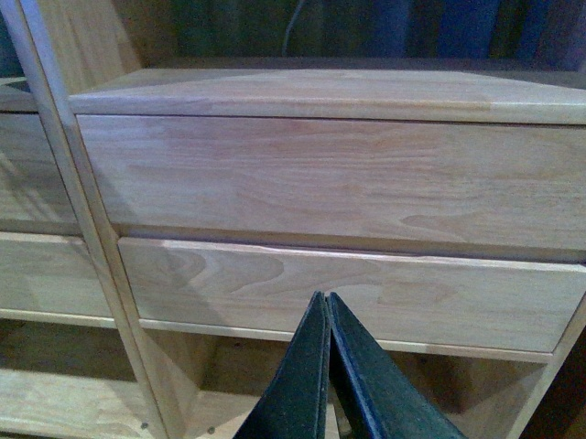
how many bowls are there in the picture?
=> none, there aren't any
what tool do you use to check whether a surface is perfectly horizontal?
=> a spirit level
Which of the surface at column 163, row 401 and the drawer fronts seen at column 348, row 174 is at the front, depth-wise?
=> the drawer fronts seen at column 348, row 174
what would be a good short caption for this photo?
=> gripper facing a wooden shelving unit
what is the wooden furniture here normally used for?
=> it's used for storing things and keeping them organized.
